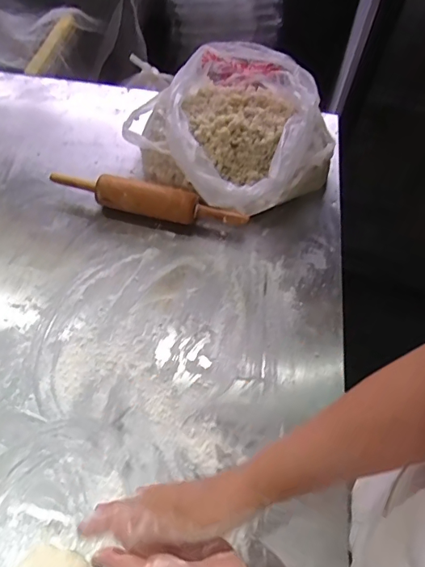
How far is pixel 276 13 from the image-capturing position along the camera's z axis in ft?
3.97

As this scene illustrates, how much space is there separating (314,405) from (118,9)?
1065 millimetres

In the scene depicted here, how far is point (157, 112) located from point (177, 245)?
0.839 ft

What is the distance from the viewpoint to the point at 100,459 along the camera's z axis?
0.58 meters

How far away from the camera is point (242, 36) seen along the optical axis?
1228 mm

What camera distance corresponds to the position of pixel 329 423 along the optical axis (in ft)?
1.24

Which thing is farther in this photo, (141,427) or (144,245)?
(144,245)

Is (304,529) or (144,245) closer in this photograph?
(304,529)

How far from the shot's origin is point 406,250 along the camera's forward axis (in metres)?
1.42

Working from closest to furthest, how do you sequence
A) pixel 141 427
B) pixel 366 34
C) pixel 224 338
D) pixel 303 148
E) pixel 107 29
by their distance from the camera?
pixel 141 427
pixel 224 338
pixel 303 148
pixel 366 34
pixel 107 29

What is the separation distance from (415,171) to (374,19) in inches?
18.84

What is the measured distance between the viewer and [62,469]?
22.50 inches

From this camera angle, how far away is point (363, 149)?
1.26m

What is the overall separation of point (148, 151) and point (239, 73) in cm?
23.1

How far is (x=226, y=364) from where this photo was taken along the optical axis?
65.3cm

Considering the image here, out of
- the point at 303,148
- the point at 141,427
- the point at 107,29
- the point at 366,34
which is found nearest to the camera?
the point at 141,427

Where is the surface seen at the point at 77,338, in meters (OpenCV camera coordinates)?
(-0.197, 0.079, 0.662)

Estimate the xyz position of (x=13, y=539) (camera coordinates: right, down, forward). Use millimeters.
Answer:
(-231, 298, 527)

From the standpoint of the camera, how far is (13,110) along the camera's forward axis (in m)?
0.91

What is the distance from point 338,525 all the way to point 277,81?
732 millimetres

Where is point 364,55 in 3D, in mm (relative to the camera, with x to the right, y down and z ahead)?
(328, -491, 977)

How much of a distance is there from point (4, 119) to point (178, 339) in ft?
1.93

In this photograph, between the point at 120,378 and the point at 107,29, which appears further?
the point at 107,29
